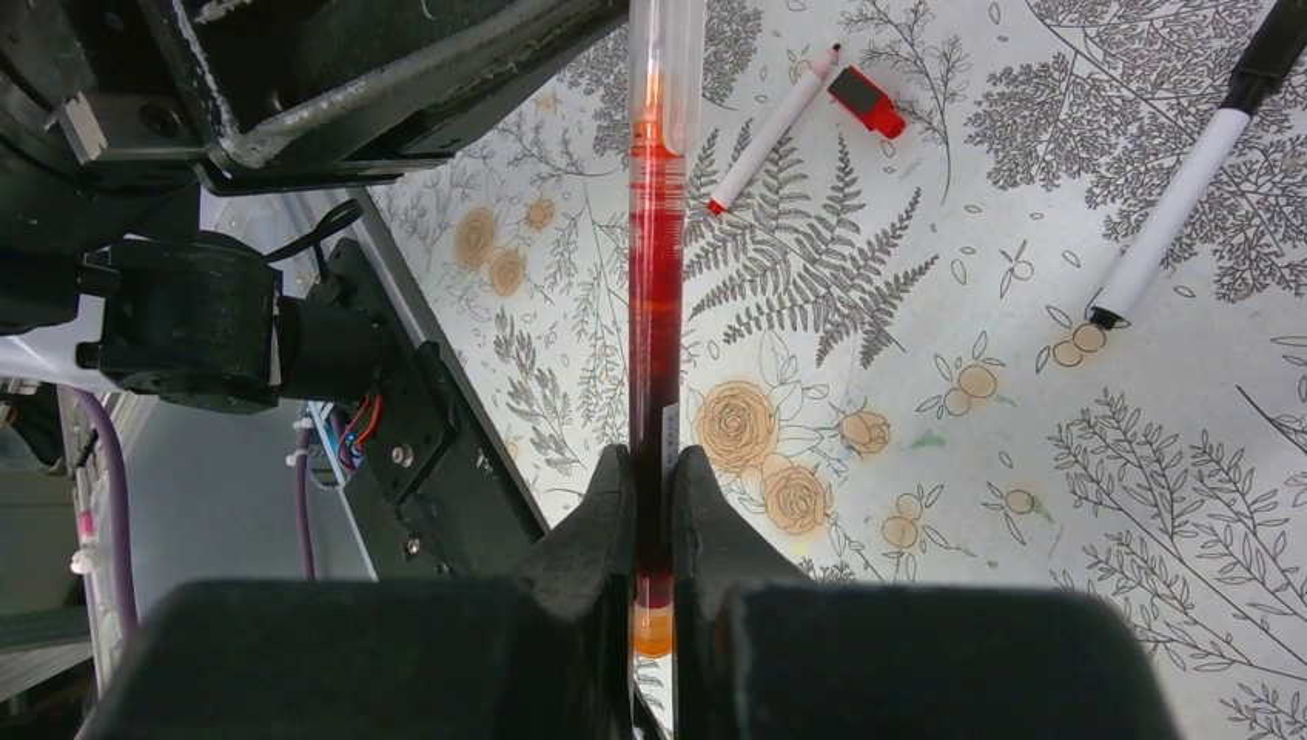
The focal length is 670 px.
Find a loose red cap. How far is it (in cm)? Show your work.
Pixel: (868, 104)
Endpoints: (838, 78), (901, 132)
Apparent span = sqrt((901 - 838)^2 + (132 - 78)^2) = 83 px
Actual span ≈ 3.4 cm
Depth = focal length * actual span / apparent span = 670 * 3.4 / 83 = 27.4 cm
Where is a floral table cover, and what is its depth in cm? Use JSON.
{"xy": [956, 509], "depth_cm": 23.4}
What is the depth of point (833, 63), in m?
0.281
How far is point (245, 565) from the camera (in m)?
0.520
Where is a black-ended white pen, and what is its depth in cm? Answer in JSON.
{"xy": [1187, 185], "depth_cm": 19.9}
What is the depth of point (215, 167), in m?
0.126
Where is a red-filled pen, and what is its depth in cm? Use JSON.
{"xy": [658, 232], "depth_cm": 11.2}
